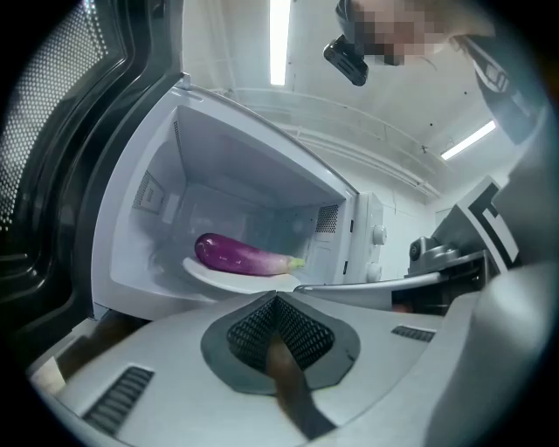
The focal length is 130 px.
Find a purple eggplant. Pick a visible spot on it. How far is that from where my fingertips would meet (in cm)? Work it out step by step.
Where the fingertips would meet: at (289, 284), depth: about 11.0 cm
Purple eggplant: at (222, 253), depth: about 14.7 cm
Forward = object depth - fingertip depth = 14.7 - 11.0 = 3.7 cm
Right of the fingertips: about -7.7 cm
Down from the fingertips: about -1.8 cm
Distance = sqrt(forward^2 + right^2 + down^2) = sqrt(3.7^2 + (-7.7)^2 + (-1.8)^2) = 8.7 cm
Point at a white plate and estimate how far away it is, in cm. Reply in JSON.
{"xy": [276, 283], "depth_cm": 15.2}
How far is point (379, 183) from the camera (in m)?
2.445
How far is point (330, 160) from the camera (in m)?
2.403
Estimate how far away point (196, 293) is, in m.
0.108
